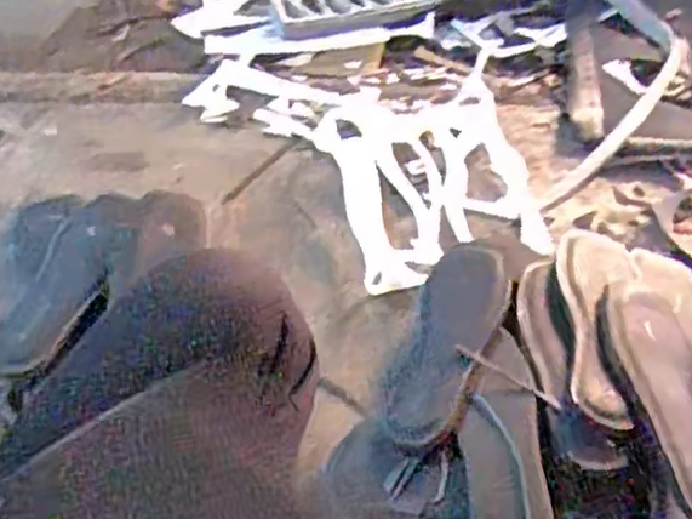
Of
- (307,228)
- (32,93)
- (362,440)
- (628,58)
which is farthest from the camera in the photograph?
(628,58)

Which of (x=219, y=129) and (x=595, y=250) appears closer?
(x=595, y=250)

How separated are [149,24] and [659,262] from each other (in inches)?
31.46

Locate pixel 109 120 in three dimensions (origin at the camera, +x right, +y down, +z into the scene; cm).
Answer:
(-29.9, -17.6, 106.8)

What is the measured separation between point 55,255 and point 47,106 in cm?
27.1

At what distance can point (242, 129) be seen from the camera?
1071mm

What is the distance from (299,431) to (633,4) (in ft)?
2.892

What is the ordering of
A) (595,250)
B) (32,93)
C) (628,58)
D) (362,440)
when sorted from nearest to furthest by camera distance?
(362,440) < (595,250) < (32,93) < (628,58)

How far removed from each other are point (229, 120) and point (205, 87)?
0.217 feet

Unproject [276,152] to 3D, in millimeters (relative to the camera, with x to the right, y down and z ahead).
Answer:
(-87, -136, 1058)

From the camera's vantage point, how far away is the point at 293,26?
4.062ft

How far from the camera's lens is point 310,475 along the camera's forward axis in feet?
2.490

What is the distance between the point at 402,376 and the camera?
80.1 centimetres

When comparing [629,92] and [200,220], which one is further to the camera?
[629,92]

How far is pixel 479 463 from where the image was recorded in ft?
2.352

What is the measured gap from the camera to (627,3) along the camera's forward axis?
1278 millimetres

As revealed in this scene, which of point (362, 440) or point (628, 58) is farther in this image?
point (628, 58)

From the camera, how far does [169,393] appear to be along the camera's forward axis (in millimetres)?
817

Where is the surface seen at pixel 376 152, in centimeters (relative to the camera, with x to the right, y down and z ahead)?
(3.8, -13.3, 102.4)

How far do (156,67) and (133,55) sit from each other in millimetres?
36

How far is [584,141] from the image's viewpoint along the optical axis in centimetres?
107.9

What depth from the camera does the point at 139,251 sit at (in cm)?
91.0

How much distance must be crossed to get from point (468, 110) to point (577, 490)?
0.572 metres
